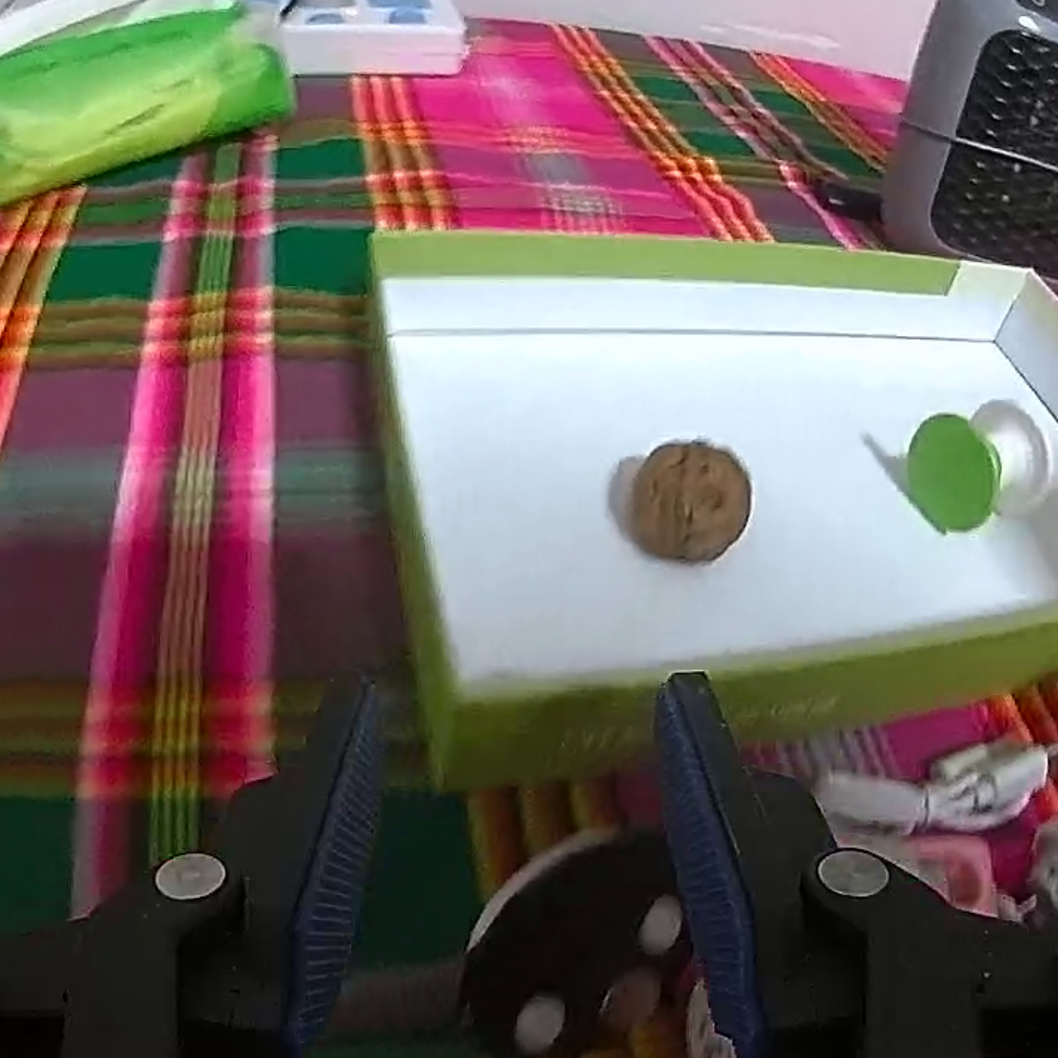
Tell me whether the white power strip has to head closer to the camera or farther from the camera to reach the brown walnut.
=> closer
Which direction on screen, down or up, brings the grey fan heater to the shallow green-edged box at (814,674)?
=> down
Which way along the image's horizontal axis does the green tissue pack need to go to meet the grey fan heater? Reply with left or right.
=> right
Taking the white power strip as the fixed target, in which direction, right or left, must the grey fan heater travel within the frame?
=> left
